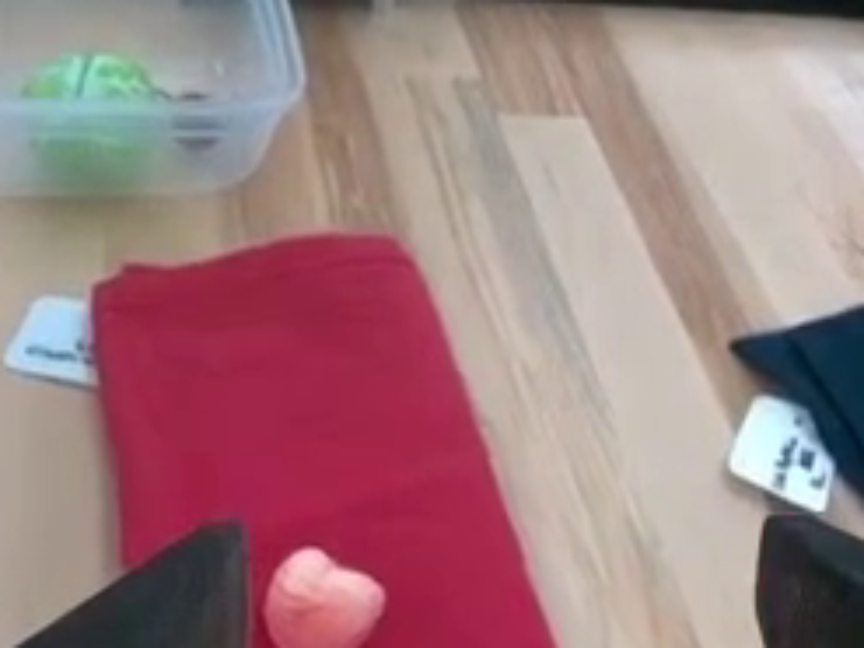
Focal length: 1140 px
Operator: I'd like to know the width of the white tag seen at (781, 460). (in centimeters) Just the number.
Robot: 3.7
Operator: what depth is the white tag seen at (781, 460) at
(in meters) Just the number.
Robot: 0.400
